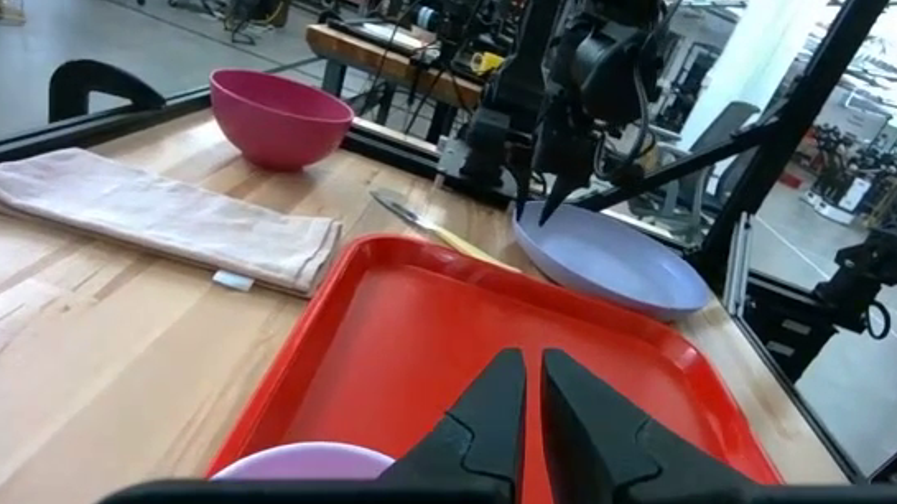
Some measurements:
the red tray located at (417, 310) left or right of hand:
Left.
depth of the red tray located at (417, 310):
44 cm.
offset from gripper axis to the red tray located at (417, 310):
7 cm to the left; 12 cm down.
